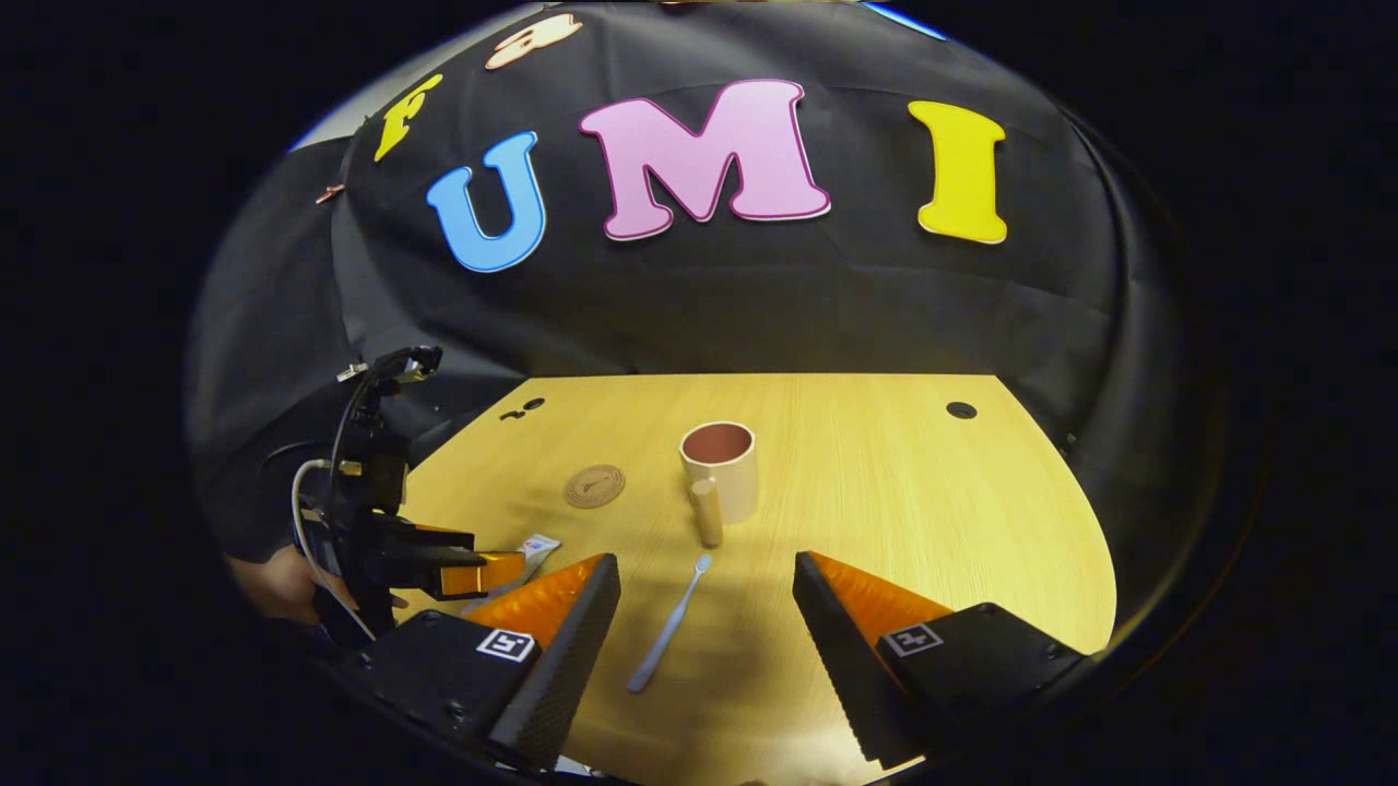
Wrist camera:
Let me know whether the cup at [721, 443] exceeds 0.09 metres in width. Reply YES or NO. NO
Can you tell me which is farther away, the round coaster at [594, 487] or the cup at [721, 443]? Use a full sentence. Seen from the camera, of the round coaster at [594, 487] and the cup at [721, 443] the further one is the round coaster.
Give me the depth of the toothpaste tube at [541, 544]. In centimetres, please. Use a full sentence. Relative to the camera, the toothpaste tube at [541, 544] sits at a depth of 37.9 centimetres.
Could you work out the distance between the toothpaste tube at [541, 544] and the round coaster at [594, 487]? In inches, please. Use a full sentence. The direct distance between the toothpaste tube at [541, 544] and the round coaster at [594, 487] works out to 5.0 inches.
